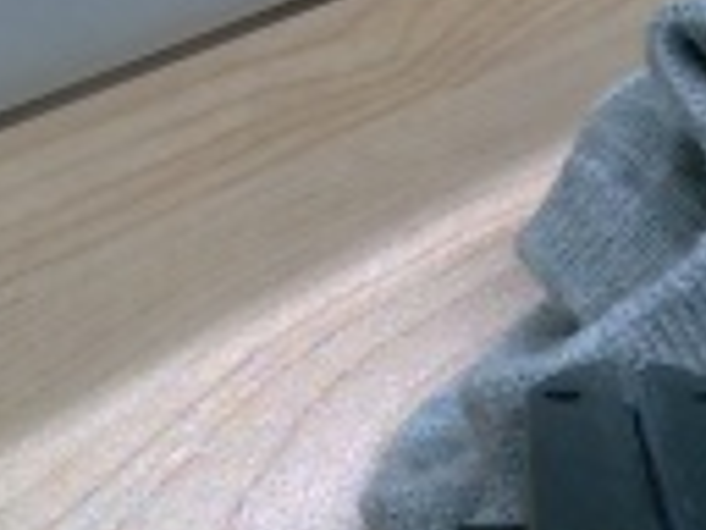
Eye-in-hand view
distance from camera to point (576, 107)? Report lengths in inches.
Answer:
6.9 in, roughly.
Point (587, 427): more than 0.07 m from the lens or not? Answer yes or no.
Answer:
Yes.
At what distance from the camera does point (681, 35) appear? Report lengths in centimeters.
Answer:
I'd say 11.9 cm.
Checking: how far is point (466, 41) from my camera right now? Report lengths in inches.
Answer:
Estimated at 7.3 in.
